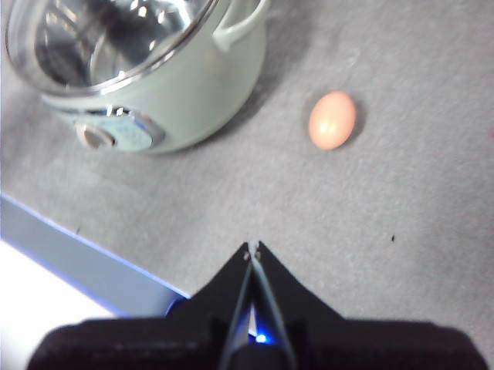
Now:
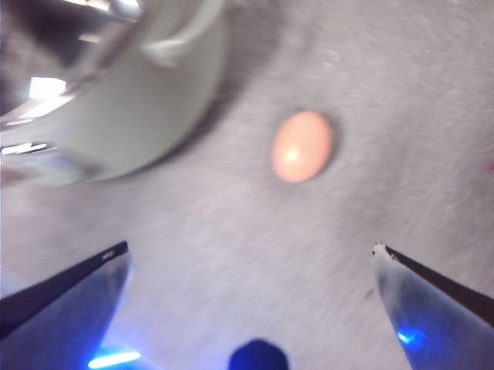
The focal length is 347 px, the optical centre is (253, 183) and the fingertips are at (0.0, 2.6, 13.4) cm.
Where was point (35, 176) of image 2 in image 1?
[107, 142]
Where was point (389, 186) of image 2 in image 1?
[407, 153]
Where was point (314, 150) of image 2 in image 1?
[343, 124]
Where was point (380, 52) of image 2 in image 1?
[395, 48]
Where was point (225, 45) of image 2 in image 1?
[265, 44]
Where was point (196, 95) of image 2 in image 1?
[243, 81]
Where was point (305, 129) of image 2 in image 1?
[335, 105]
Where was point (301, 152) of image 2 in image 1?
[332, 125]
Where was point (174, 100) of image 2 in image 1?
[226, 82]
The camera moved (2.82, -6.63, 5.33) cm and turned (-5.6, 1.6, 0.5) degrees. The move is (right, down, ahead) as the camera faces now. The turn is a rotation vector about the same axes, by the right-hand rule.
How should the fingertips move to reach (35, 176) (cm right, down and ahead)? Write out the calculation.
Same point in image 1: (107, 142)
Lens distortion: small
Corrected for the turn = (107, 142) rotated by (5.6, -1.6, -0.5) degrees = (92, 108)
Disparity in y = 108 - 176 = -68 px
Pixels from centre = 108 - 183 = -75 px
Depth = (focal length × move down - pixels from centre × move ahead) / disparity = (347 × (-6.63) - (-75) × 5.33) / (-68) = (-2300.61 - (-399.75)) / (-68) = -1900.86 / (-68) = 28.0 cm
Right of the camera ≈ -17.4 cm
Down from the camera ≈ -0.6 cm
Offset = (right, down, depth) - fingertips = (-17.4, -0.6, 28.0) - (0.0, 2.6, 13.4) = (-17.4, -3.2, 14.6) cm
Between the fingers? no
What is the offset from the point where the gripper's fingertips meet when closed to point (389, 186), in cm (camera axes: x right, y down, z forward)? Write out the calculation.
Same point in image 1: (407, 153)
Lens distortion: small
Corrected for the turn = (407, 153) rotated by (5.6, -1.6, -0.5) degrees = (397, 118)
Disparity in y = 118 - 186 = -68 px
Pixels from centre = 118 - 183 = -65 px
Depth = (focal length × move down - pixels from centre × move ahead) / disparity = (347 × (-6.63) - (-65) × 5.33) / (-68) = (-2300.61 - (-346.45)) / (-68) = -1954.16 / (-68) = 28.7 cm
Right of the camera = (x - centre x) × depth / focal length = (389 - 253) × 28.7 / 347 = 11.2 cm
Down from the camera = (y - centre y) × depth / focal length = (186 - 183) × 28.7 / 347 = 0.2 cm
Offset = (right, down, depth) - fingertips = (11.2, 0.2, 28.7) - (0.0, 2.6, 13.4) = (11.2, -2.4, 15.3) cm
Between the fingers? no
